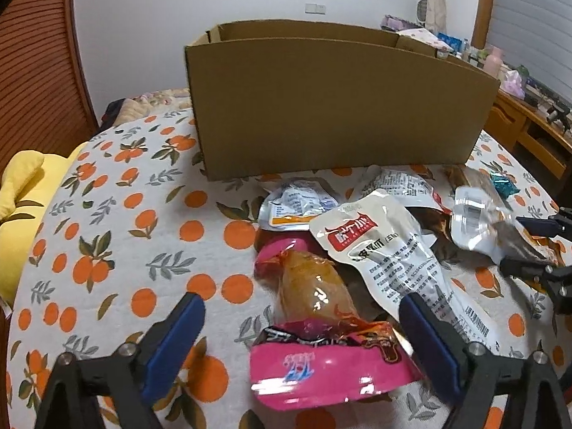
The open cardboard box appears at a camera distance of 181mm.
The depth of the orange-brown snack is 119mm.
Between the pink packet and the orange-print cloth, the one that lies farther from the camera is the orange-print cloth.
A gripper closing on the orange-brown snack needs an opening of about 34mm.
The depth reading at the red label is 157mm.
